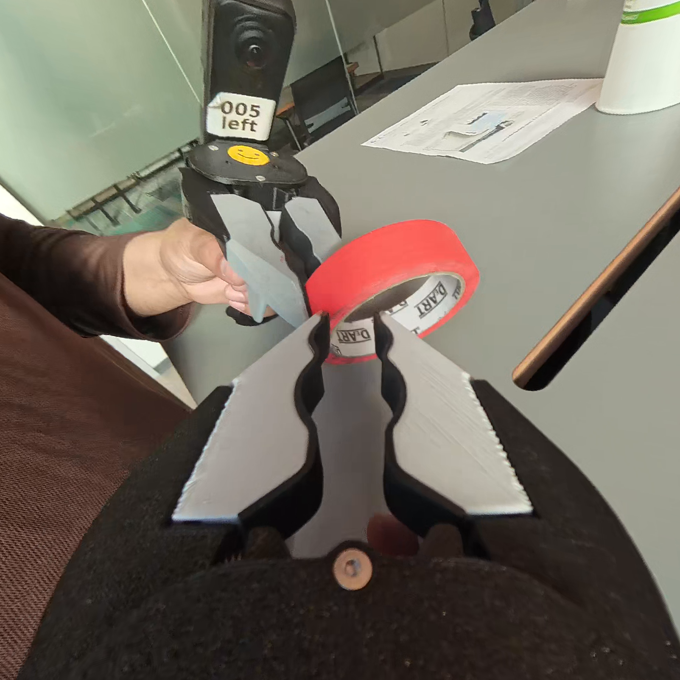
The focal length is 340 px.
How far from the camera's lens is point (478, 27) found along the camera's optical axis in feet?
3.886

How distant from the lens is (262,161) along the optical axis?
23.2cm

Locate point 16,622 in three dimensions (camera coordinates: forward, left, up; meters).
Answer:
(0.133, 0.123, -0.108)

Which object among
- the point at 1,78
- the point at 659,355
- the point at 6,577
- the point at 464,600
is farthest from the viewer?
the point at 1,78

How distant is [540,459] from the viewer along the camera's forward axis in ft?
0.234

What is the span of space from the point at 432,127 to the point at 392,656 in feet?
1.974

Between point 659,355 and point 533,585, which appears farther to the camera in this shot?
point 659,355

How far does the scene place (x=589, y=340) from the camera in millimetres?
195

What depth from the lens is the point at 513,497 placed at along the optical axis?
0.064m

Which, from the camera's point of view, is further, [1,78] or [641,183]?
[1,78]

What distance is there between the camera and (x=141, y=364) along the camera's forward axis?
6.568ft

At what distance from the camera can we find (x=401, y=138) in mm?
521

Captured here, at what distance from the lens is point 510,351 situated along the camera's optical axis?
208 mm

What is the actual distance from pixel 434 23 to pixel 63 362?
3.206 metres

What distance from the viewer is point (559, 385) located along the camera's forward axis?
7.19 inches

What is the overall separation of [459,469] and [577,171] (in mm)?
358

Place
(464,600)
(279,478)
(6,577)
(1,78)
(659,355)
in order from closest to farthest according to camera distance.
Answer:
1. (464,600)
2. (279,478)
3. (6,577)
4. (659,355)
5. (1,78)

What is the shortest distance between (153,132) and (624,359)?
83.17 inches

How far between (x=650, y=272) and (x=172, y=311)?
15.97 inches

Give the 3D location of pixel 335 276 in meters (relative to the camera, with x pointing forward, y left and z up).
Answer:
(0.152, 0.001, 0.027)

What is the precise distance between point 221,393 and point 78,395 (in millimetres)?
176

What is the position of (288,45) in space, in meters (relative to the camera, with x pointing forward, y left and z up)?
(0.192, 0.027, 0.159)
